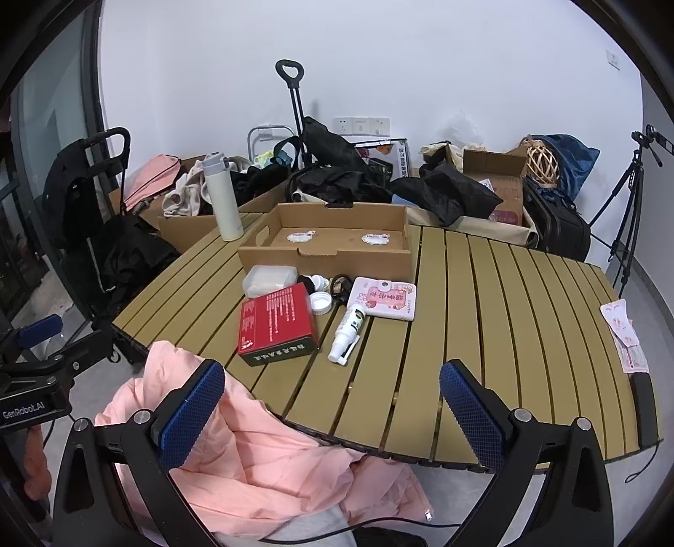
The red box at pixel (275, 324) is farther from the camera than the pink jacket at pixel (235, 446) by 0.138 m.
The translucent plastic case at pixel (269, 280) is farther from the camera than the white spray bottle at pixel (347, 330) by 0.084 m.
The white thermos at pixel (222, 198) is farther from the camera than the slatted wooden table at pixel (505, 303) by 0.172 m.
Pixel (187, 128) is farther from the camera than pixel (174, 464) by 1.155 m.
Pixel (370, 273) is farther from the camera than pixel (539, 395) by 0.194 m.
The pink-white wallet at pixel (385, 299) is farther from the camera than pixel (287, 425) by 0.128 m.
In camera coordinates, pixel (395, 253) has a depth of 0.407 m.
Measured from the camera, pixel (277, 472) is 0.206 m away.
